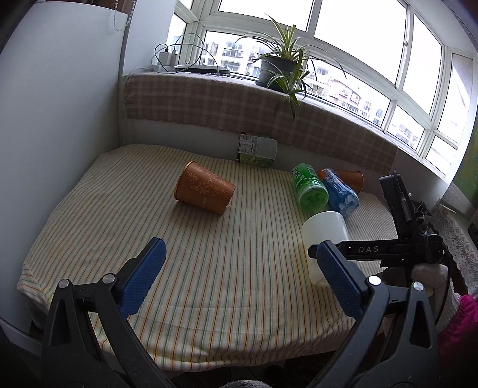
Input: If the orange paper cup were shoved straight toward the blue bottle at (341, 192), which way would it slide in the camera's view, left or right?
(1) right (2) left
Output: (1) right
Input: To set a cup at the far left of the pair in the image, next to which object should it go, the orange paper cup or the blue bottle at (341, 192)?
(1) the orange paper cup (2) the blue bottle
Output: (1) the orange paper cup
